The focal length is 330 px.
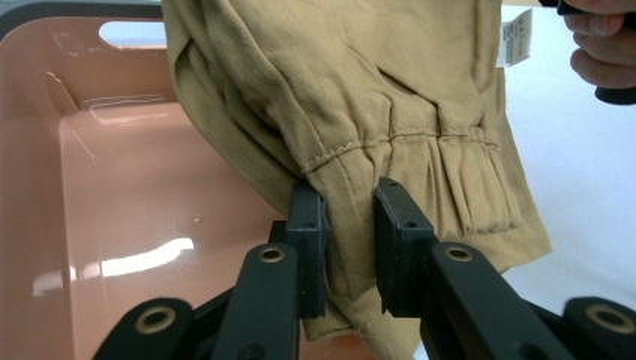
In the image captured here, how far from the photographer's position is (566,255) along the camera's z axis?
0.36 m

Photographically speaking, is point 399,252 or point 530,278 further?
point 530,278

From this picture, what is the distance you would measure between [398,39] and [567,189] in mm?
393

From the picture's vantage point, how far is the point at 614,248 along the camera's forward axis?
1.297 ft

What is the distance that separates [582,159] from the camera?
454 mm

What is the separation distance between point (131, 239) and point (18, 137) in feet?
0.30

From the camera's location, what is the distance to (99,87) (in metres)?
0.26

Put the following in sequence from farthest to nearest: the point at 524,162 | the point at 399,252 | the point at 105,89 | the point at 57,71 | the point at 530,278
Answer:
1. the point at 524,162
2. the point at 530,278
3. the point at 105,89
4. the point at 57,71
5. the point at 399,252

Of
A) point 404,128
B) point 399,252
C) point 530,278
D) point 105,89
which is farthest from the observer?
point 530,278

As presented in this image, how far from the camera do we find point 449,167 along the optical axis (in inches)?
5.37

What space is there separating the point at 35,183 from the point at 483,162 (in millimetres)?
254

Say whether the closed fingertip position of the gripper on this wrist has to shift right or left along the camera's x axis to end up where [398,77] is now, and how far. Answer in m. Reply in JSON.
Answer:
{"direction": "right", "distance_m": 0.024}

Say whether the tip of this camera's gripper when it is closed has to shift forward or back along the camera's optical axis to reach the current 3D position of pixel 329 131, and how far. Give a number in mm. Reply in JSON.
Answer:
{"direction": "back", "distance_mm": 20}

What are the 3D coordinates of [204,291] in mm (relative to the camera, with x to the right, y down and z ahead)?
(-82, 80, 233)

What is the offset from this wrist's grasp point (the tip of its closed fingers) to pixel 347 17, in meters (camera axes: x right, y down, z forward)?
(0.003, -0.080, 0.030)

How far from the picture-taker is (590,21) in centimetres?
17.1

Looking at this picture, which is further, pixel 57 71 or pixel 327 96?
pixel 57 71

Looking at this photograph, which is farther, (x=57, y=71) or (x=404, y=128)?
(x=57, y=71)

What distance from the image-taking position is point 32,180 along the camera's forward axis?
19.2cm

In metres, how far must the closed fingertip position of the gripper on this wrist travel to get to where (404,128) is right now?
0.04

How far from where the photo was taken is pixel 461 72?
6.70 inches

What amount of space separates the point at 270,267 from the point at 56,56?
0.838 feet

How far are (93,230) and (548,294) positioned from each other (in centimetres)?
41.8

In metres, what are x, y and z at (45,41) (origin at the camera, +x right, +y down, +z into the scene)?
(-0.179, -0.092, 0.213)

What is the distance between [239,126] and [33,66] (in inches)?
7.97

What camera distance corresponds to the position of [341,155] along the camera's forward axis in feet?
0.31

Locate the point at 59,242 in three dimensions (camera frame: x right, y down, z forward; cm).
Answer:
(-16.8, 4.0, 21.0)
